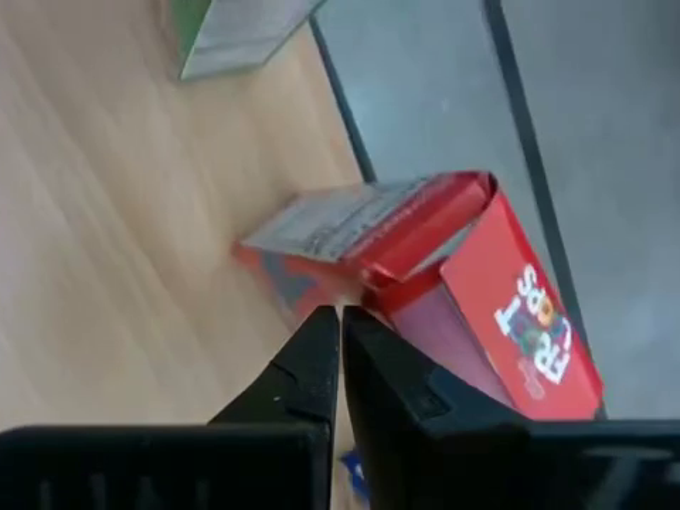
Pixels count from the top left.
the red box @ (449, 269) depth estimate (inches) = 3.9
the spot at pixel (533, 160) depth estimate (inches) = 63.4
the spot at pixel (563, 128) depth estimate (inches) = 65.3
the spot at pixel (293, 342) depth estimate (inches) = 3.3
the spot at pixel (563, 183) depth estimate (inches) = 66.1
